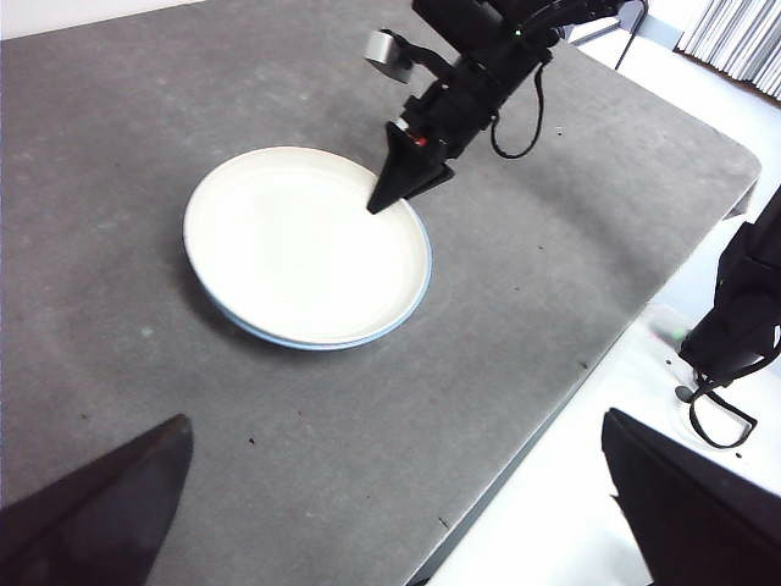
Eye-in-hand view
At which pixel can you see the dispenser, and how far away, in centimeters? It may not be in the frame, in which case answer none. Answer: none
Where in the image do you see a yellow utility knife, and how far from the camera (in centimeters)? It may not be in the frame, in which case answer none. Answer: none
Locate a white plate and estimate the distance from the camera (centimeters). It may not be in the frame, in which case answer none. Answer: column 305, row 243, 51.5 cm
